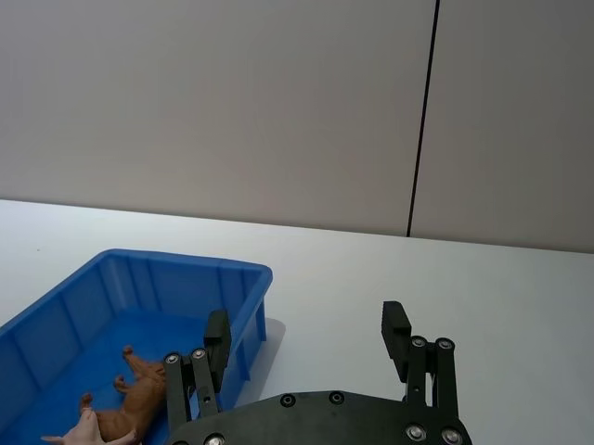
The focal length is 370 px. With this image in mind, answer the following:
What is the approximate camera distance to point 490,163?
0.452 metres

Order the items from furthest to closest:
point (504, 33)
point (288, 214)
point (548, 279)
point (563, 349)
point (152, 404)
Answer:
point (288, 214), point (548, 279), point (504, 33), point (563, 349), point (152, 404)

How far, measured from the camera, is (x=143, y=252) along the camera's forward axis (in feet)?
1.171

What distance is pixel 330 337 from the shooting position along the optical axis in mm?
352

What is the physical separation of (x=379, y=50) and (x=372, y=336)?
0.323 meters

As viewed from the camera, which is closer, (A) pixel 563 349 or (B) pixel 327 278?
(A) pixel 563 349

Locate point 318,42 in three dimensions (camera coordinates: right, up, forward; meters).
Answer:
(0.028, 0.218, 0.439)

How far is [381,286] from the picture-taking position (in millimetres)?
419

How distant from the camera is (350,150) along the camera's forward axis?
1.604 ft

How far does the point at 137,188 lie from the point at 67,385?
351mm

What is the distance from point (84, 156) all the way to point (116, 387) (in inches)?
16.98

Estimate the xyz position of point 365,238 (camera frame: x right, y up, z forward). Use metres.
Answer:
(0.097, -0.022, 0.512)

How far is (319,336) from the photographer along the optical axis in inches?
13.97

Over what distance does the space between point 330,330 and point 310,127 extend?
0.874 ft

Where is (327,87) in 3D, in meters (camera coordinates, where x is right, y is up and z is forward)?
(0.040, 0.171, 0.459)

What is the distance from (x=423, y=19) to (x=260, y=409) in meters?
0.435

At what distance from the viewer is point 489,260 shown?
0.456 m

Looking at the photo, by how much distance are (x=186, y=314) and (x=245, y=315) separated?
12.4 cm

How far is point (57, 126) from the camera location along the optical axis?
0.568 meters

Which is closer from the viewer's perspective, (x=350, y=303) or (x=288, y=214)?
(x=350, y=303)

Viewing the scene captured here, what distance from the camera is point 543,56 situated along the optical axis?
0.389 m

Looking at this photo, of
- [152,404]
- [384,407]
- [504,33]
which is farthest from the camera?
[504,33]

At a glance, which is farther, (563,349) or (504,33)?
(504,33)
